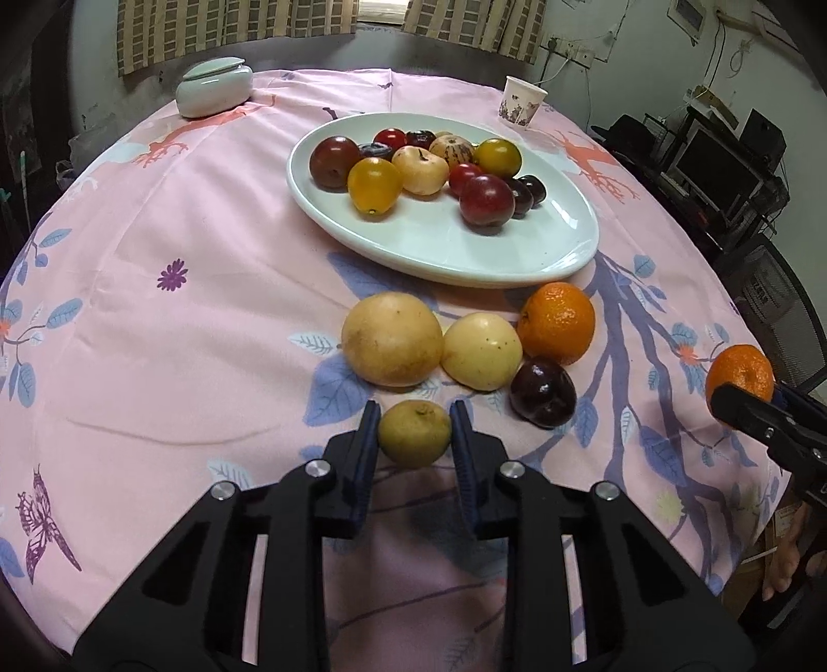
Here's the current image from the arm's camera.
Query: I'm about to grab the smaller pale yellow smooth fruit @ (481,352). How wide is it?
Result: 3.8 centimeters
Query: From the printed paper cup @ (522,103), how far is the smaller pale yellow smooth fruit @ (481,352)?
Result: 46.6 centimeters
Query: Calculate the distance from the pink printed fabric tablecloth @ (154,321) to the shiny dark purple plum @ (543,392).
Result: 21.4 centimeters
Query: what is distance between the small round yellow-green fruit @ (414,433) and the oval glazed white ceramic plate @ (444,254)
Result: 13.1 centimeters
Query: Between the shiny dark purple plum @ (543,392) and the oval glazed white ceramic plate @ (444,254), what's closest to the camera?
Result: The shiny dark purple plum
